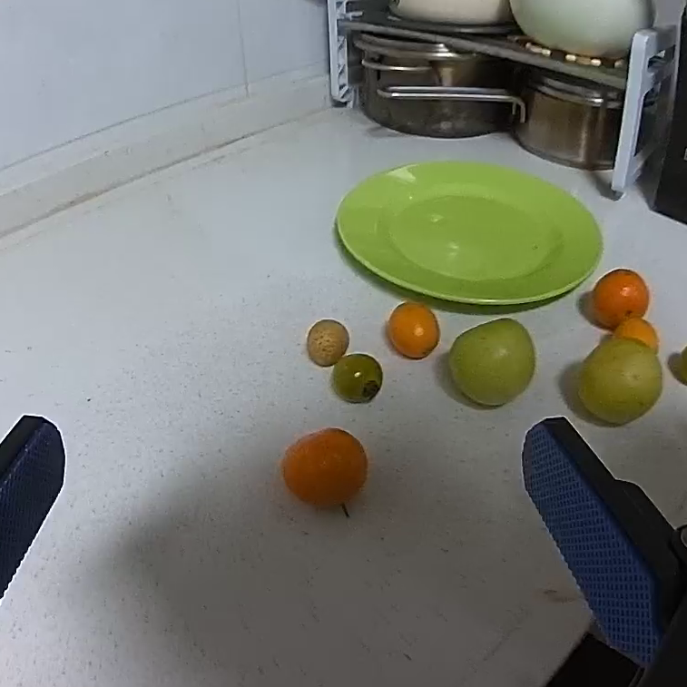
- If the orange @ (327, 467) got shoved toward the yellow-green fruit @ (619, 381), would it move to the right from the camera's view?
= yes
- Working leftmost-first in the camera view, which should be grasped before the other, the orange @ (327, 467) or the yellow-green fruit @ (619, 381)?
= the orange
